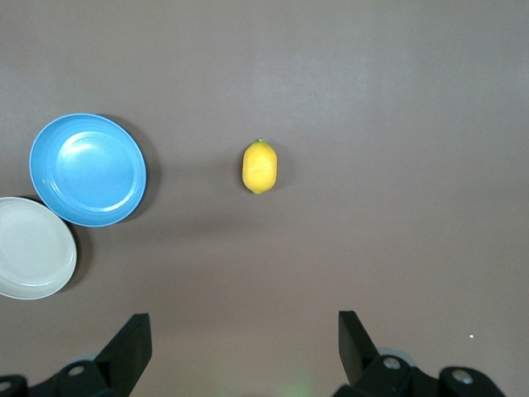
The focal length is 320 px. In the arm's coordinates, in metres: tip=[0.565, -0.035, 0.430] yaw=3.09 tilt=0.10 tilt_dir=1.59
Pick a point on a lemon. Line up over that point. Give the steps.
Lemon: at (259, 160)
Spot straight below the gripper: (255, 186)
Error right in the image ≈ 0.008 m
Error up in the image ≈ 0.043 m
Image right, in the arm's axes = (cos(yaw), sin(yaw)) = (cos(3.09), sin(3.09)) = (-0.999, 0.052)
Image up, in the arm's axes = (-sin(yaw), cos(yaw)) = (-0.052, -0.999)
Move = error right × image right + error up × image up = 0.008 × (-0.999, 0.052) + 0.043 × (-0.052, -0.999) = (-0.010, -0.043) m
Target = tip + move = (0.565, -0.035) + (-0.010, -0.043) = (0.555, -0.078) m
Distance to move = √((-0.010)² + (-0.043)²) = 0.044 m
Lined up to begin with (within 0.02 m)? 0.044 ≥ 0.02, so no
